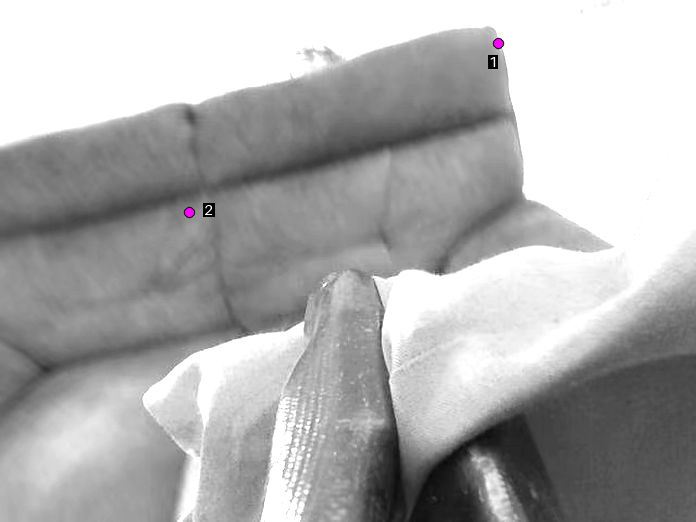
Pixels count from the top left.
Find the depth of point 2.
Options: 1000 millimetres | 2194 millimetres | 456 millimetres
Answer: 1000 millimetres
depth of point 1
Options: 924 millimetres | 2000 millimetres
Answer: 924 millimetres
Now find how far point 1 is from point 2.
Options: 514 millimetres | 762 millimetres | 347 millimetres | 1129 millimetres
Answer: 762 millimetres
